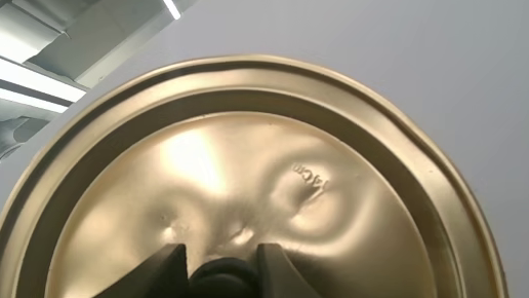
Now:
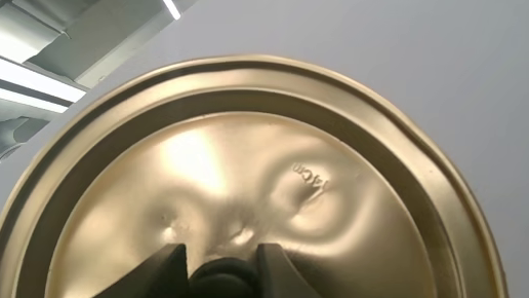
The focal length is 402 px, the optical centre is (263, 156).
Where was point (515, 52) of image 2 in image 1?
[517, 52]
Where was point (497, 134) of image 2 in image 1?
[499, 134]
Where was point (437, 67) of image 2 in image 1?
[438, 66]
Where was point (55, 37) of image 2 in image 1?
[55, 37]
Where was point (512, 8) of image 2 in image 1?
[514, 8]
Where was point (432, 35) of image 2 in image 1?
[433, 34]
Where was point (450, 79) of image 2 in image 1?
[452, 79]
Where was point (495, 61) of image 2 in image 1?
[497, 60]
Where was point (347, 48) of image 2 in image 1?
[348, 48]
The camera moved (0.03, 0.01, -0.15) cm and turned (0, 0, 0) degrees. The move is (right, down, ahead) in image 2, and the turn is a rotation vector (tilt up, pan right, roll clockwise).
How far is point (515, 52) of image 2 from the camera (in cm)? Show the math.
Same point in image 1: (517, 52)
Lens distortion: small
Without the rotation = (517, 52) rotated by (0, 0, 0) degrees = (517, 52)
Disparity in x = 517 - 515 = 2 px, too small to triangulate
Depth by eye ~ 30.0 cm
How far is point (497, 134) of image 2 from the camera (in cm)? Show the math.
Same point in image 1: (499, 134)
Lens distortion: small
Without the rotation = (499, 134) rotated by (0, 0, 0) degrees = (499, 134)
Disparity in x = 499 - 497 = 2 px, too small to triangulate
Depth by eye ~ 29.6 cm
